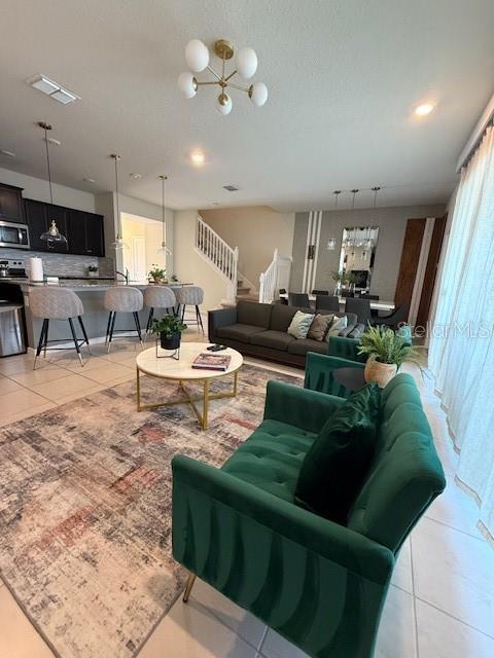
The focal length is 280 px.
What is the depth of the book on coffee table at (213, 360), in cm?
247.3
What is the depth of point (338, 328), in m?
3.531
